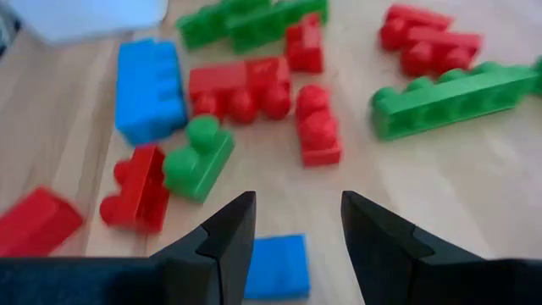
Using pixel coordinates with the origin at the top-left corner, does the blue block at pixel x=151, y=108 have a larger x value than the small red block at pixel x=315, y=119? no
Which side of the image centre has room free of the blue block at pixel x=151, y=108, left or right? right
